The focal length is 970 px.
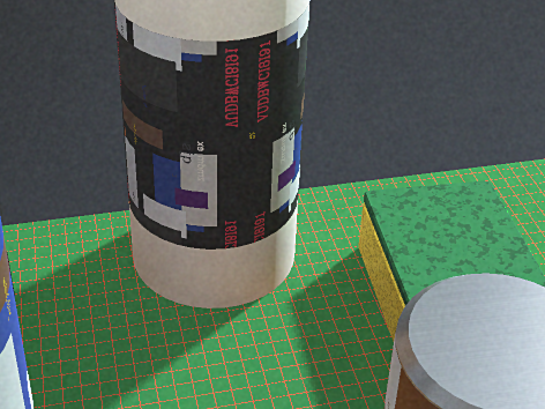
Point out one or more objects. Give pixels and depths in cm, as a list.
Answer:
- can (488, 396): 31.6 cm

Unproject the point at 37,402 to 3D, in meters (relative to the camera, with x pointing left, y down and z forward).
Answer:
(0.107, 0.090, 0.448)

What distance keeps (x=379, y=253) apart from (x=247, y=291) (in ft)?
0.228

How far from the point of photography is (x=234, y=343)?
0.480 meters

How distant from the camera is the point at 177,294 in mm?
496

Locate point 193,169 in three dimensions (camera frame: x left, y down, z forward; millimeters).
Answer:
(36, -16, 443)

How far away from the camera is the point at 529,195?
0.579m

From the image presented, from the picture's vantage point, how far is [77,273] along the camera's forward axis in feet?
1.691

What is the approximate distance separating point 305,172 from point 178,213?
53.8 cm

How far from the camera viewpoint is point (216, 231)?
46.6cm

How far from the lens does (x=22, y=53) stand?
0.837 m

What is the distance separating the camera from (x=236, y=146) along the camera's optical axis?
17.19 inches

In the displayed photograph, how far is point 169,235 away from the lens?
474 millimetres
